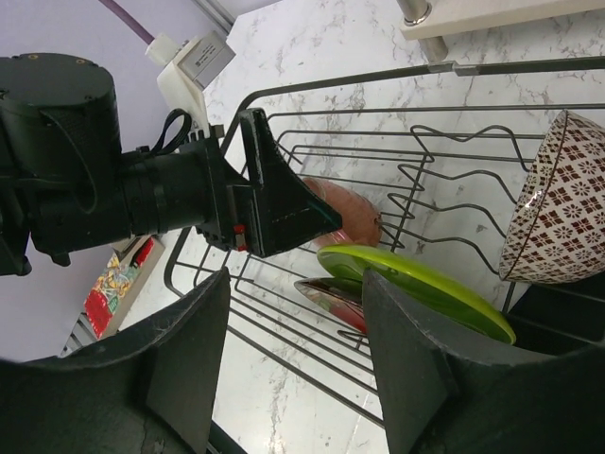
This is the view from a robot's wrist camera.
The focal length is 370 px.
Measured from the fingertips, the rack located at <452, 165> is 291 mm away.
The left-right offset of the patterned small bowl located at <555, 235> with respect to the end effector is 140 mm right.
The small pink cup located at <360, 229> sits 208 mm from the gripper's fingertips.
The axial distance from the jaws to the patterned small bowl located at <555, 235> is 43 mm.
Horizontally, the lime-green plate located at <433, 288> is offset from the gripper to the right.
